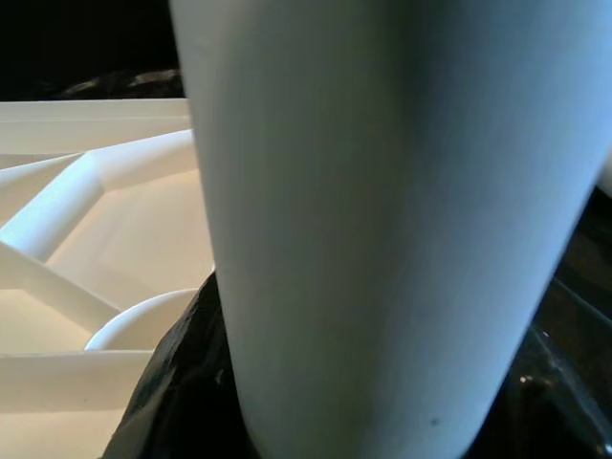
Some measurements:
The photo places the leg @ x=382, y=211 at a depth of 5 cm.
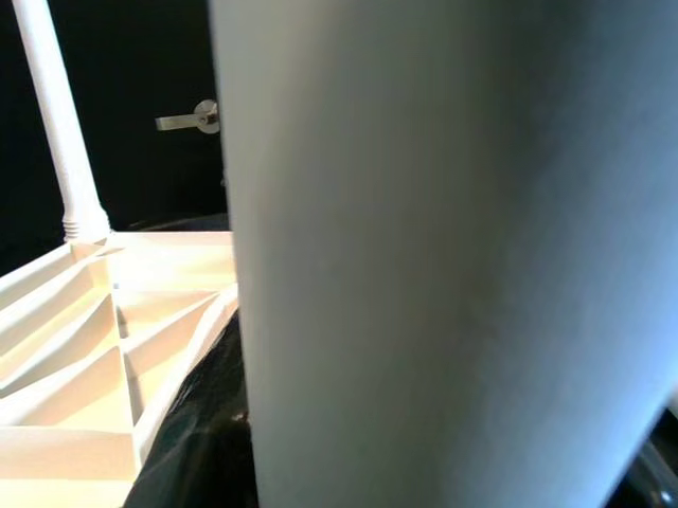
The photo places the door handle @ x=196, y=114 at a depth of 72 cm.
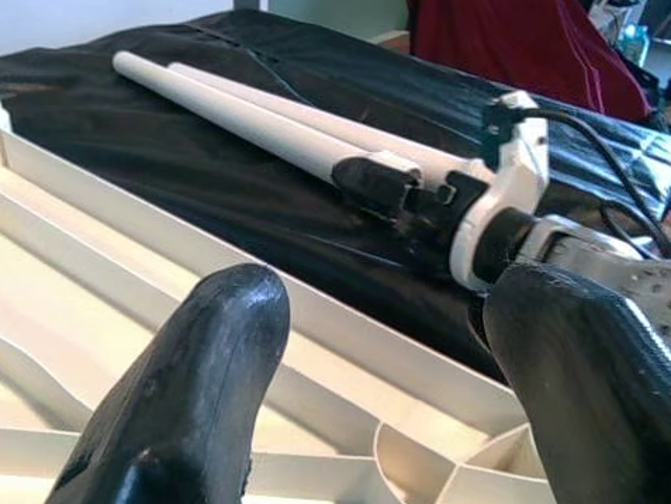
The photo places the point at x=661, y=140 at a depth of 70 cm.
